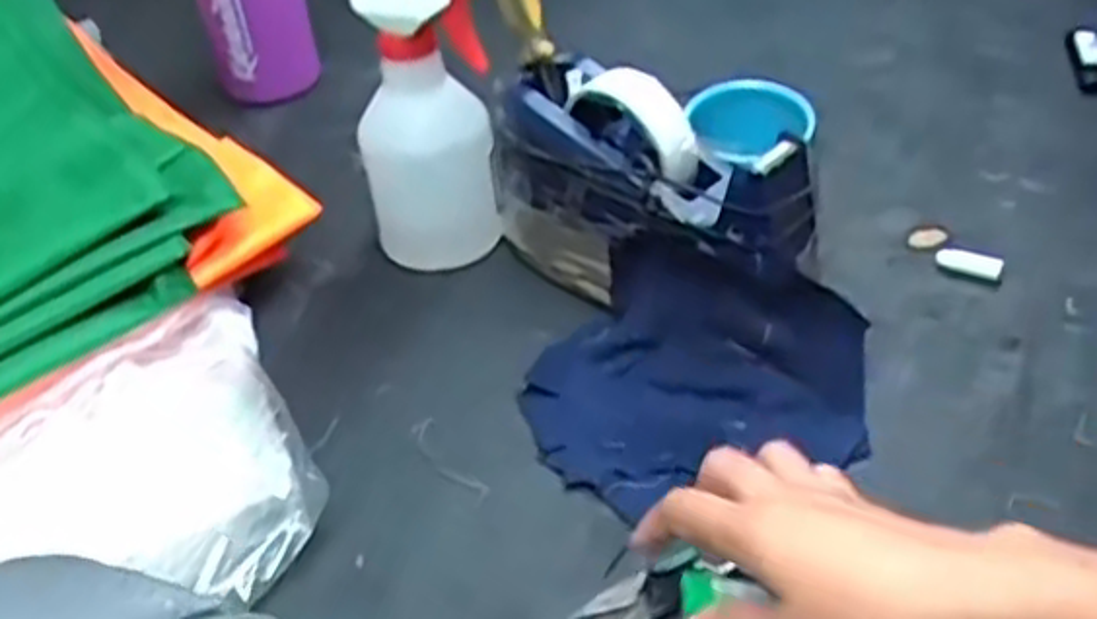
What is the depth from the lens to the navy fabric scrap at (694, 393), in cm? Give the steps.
Edge pixels: (518, 398), (864, 398)
Real size across the line of sight ≈ 17.2 cm
Apparent size = 864 - 518 = 346 px
Focal length ≈ 1120 px
Distance = focal length × real size / apparent size = 1120 × 17.2 / 346 = 55.7 cm
